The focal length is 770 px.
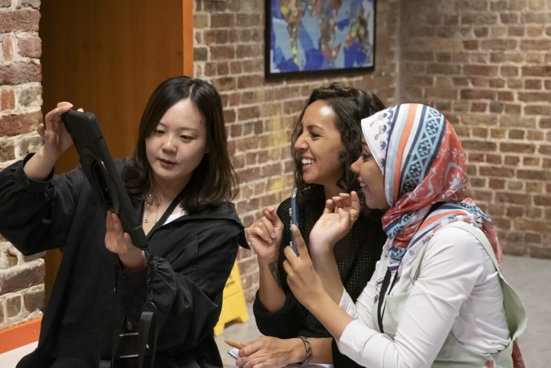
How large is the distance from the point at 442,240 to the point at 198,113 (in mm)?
839

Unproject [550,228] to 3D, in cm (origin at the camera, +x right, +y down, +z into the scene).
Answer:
(223, 36, 629)

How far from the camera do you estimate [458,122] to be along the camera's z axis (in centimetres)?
657

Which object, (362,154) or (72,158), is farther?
(72,158)

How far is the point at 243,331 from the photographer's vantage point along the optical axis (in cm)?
459

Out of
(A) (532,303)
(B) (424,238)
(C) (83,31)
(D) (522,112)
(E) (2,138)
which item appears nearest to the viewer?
(B) (424,238)

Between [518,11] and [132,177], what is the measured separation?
4.76 meters

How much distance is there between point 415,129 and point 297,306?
780 millimetres

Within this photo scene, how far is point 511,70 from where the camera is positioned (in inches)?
249

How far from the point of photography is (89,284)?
2170 millimetres

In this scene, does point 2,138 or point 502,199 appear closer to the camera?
point 2,138

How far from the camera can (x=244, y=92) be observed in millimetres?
4875

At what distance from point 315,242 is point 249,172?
292cm

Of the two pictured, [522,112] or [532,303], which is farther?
[522,112]

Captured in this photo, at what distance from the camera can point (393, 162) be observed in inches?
76.7

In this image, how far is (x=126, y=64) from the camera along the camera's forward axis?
400cm

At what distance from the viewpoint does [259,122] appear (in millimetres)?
5035

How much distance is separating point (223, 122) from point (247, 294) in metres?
2.89

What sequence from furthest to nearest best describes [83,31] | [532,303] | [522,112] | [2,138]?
1. [522,112]
2. [532,303]
3. [83,31]
4. [2,138]

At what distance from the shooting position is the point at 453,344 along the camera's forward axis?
6.17 feet

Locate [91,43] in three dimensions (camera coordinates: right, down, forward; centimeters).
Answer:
(-96, -73, 406)

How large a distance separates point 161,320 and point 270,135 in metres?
3.23

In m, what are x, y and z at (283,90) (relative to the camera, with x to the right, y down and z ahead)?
(0.05, -0.63, 5.25)
